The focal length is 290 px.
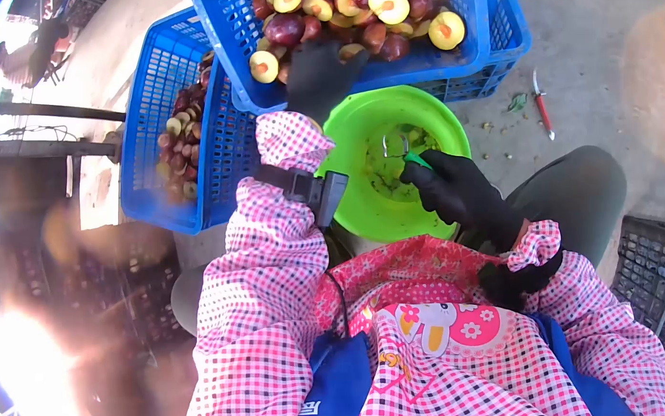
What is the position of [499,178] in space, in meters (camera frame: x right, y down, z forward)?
(0.401, -0.075, 0.626)

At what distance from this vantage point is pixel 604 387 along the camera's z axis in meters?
0.123

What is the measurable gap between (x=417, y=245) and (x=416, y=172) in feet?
0.659

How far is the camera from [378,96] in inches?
19.01

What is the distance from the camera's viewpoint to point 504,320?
0.797 ft

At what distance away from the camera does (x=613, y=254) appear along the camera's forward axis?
0.542 metres

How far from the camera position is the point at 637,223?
422mm

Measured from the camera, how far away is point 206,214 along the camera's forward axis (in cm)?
59.4

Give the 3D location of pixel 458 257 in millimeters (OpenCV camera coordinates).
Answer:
(192, 77, 418)

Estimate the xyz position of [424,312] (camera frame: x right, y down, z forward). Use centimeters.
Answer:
(9.0, 10.6, 27.1)

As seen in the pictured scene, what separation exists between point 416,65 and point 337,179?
7.78 inches

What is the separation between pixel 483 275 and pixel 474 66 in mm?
277

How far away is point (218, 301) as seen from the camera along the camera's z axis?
0.286 meters

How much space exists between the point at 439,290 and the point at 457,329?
102 mm

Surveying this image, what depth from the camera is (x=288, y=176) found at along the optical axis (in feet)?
1.082

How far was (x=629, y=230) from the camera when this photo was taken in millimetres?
472

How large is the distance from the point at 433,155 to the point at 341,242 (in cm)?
48.8
